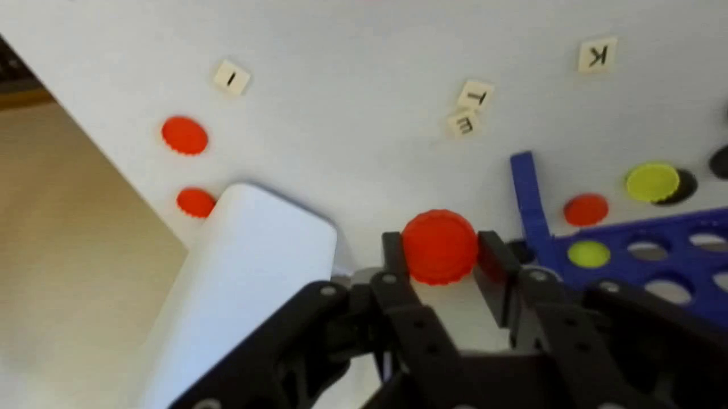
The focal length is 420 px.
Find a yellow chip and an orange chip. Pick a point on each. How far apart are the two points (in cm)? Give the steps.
Yellow chip: at (588, 254), depth ≈ 28.1 cm
Orange chip: at (439, 249), depth ≈ 16.0 cm
Difference in the image plane ≈ 12.3 cm
Depth difference = 28.1 - 16.0 = 12.1 cm
Distance = √(difference in the image plane² + depth difference²) = √(12.3² + 12.1²) = 17.3 cm
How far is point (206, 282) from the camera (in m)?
0.28
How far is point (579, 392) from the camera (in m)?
0.07
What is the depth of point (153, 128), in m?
0.31
